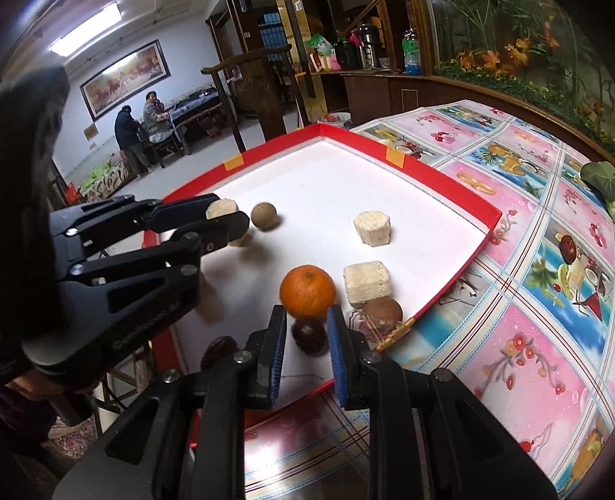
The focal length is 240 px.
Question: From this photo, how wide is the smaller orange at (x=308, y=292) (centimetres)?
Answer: 3.3

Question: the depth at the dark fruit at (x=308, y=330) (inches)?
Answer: 4.7

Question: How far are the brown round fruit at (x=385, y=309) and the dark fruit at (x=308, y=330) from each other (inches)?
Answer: 1.6

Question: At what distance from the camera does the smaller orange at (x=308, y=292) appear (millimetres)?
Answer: 129

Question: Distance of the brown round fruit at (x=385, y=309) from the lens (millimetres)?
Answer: 116

